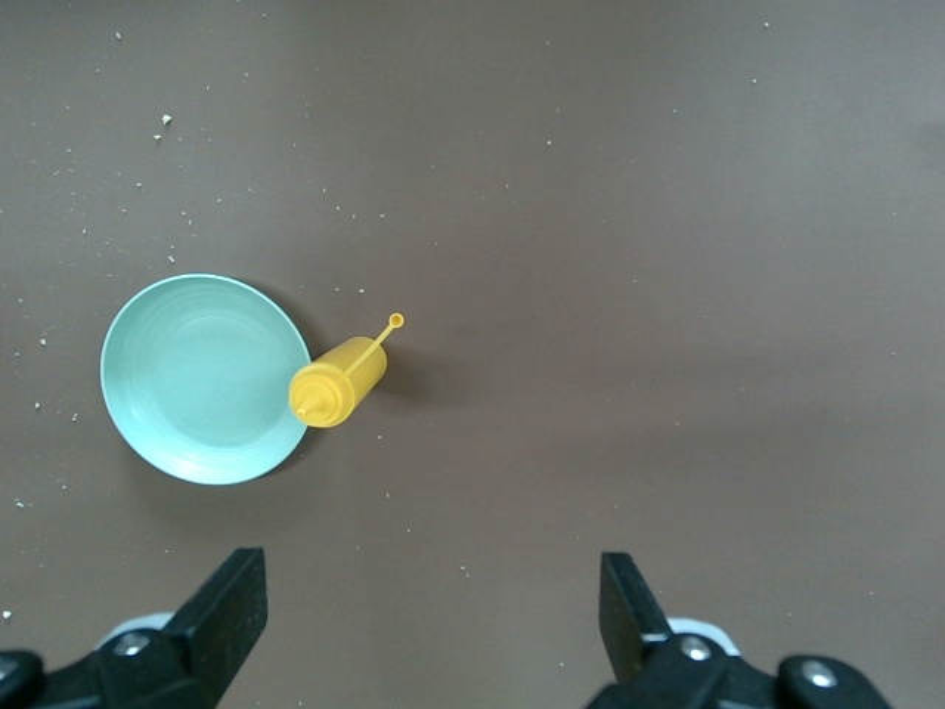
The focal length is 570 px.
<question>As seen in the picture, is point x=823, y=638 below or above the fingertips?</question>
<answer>below</answer>
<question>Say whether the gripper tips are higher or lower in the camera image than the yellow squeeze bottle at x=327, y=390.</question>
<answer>lower</answer>
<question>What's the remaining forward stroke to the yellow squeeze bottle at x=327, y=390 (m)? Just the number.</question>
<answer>0.230</answer>
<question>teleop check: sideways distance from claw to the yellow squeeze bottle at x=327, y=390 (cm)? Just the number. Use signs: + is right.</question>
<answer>-8.9</answer>
